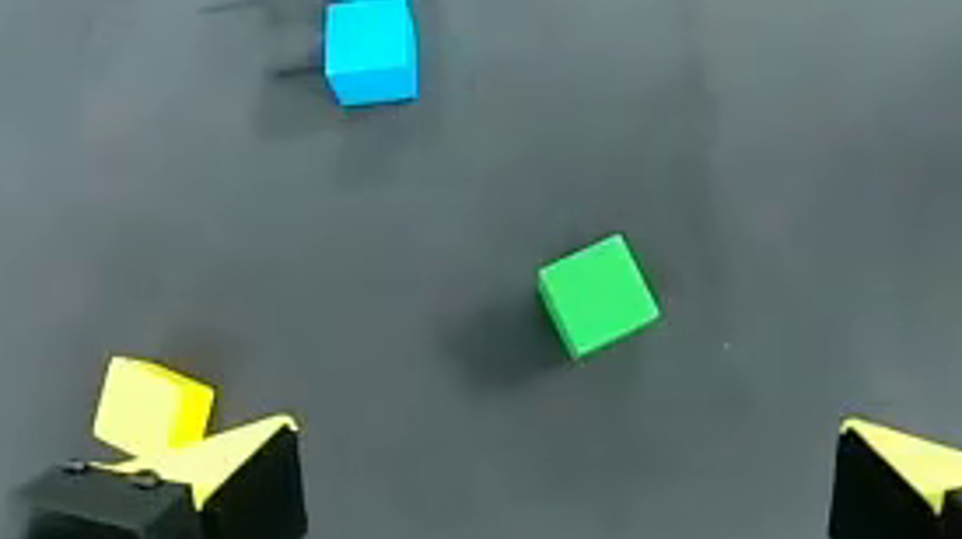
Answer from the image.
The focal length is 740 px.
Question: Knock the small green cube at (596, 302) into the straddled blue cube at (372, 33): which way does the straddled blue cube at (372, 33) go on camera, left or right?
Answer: left

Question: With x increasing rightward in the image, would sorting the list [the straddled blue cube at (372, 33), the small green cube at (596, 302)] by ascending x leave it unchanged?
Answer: yes

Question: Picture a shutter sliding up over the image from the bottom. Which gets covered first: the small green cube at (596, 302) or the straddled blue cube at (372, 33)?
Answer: the small green cube

